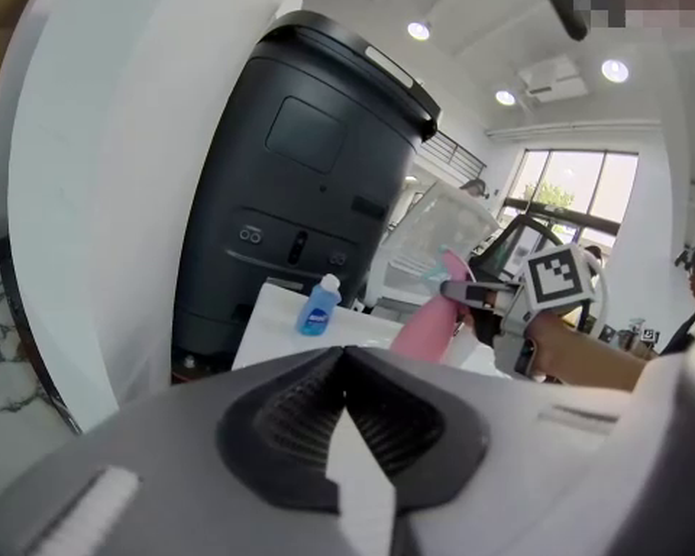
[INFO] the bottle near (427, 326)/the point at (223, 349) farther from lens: point at (223, 349)
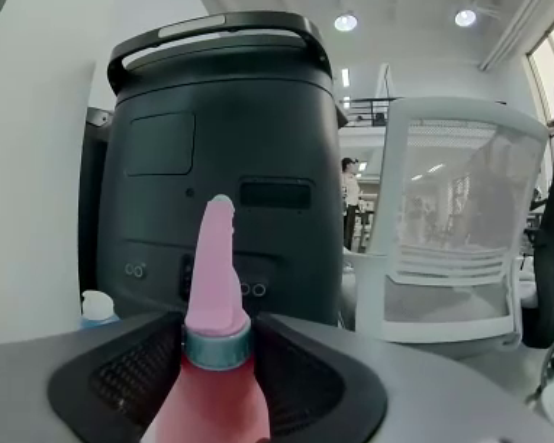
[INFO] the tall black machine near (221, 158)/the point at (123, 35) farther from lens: point at (123, 35)
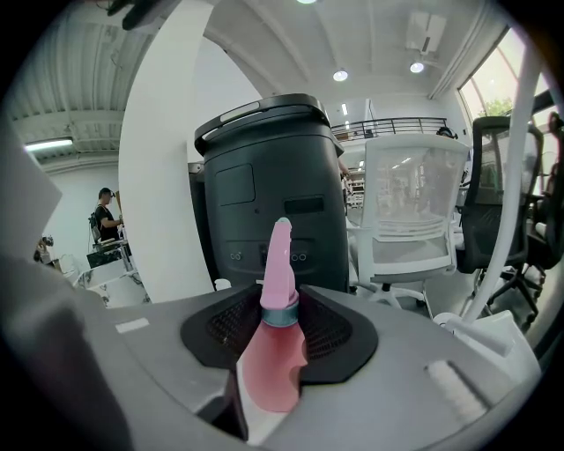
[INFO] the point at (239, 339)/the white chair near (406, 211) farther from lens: white chair near (406, 211)
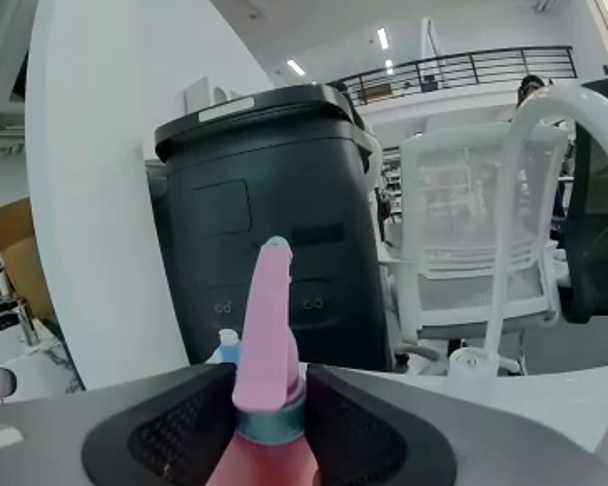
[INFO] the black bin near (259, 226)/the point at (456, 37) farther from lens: point at (456, 37)
